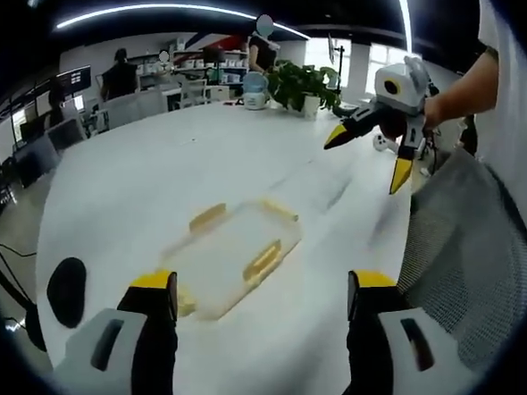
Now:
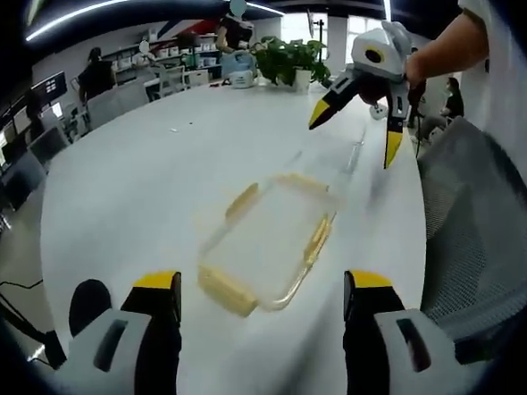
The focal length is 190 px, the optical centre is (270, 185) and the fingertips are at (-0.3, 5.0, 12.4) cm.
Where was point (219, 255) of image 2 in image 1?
[179, 261]
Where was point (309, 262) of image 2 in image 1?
[249, 283]
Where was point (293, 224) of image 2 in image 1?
[250, 247]
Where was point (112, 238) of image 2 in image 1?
[103, 228]
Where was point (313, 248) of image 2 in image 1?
[255, 272]
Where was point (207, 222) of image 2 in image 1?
[178, 231]
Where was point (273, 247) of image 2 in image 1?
[225, 264]
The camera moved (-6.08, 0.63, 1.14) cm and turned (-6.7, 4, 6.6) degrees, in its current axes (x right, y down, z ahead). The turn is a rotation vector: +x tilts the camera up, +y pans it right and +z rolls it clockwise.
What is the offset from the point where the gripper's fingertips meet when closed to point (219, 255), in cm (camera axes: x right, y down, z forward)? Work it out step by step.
Same point in image 1: (179, 261)
Lens distortion: too large to triangulate
Depth by eye ~ 19.1 cm
Right of the camera ~ -5.6 cm
Down from the camera ~ 7.6 cm
From the fingertips = (right, down, depth) - fingertips = (-5.6, 7.6, 19.1) - (-0.3, 5.0, 12.4) = (-5.3, 2.6, 6.7) cm
Would closing now pinch that exact spot? no
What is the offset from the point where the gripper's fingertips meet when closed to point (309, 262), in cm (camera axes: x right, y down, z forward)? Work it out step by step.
Same point in image 1: (249, 283)
Lens distortion: too large to triangulate
Depth by eye ~ 17.6 cm
Right of the camera ~ 3.9 cm
Down from the camera ~ 7.7 cm
From the fingertips = (right, down, depth) - fingertips = (3.9, 7.7, 17.6) - (-0.3, 5.0, 12.4) = (4.2, 2.7, 5.2) cm
Would closing now pinch that exact spot? no
